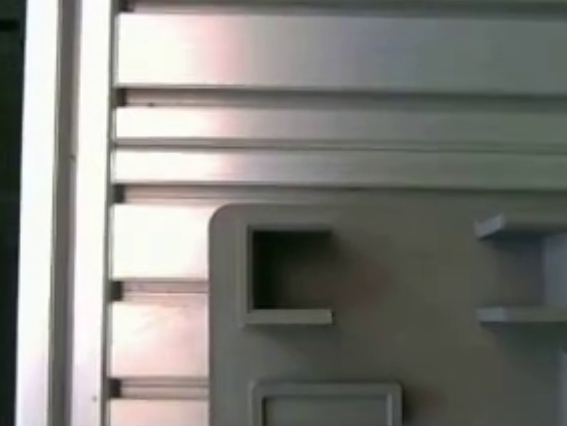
The z-distance from the camera to pixel 302,211 is 12.6 inches.
In the real scene, pixel 364,75 and pixel 537,57 are separated by 2.9 inches, point to point.
Seen from the camera, pixel 324,55 lies at a depth of 13.3 inches.
Pixel 230,189 appears at a camera distance of 13.1 inches.
The distance separating pixel 324,55 and pixel 509,207 is roughly 3.9 inches.
